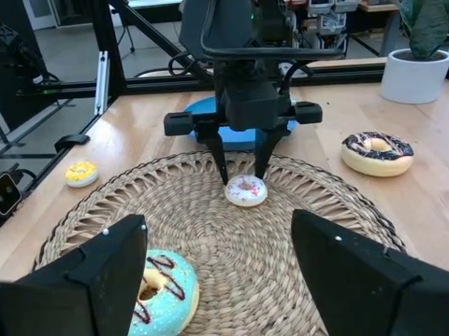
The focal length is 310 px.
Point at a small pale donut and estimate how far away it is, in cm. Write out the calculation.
Location: (244, 188)
Edges: (224, 190), (267, 190)
Span in pixels = 267 - 224 = 43 px
Actual span: about 4.8 cm
Distance from the camera = focal length * actual span / span in pixels = 310 * 4.8 / 43 = 34.6 cm
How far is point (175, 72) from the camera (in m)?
0.84
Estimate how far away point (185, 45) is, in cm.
25.8
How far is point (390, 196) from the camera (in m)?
0.35
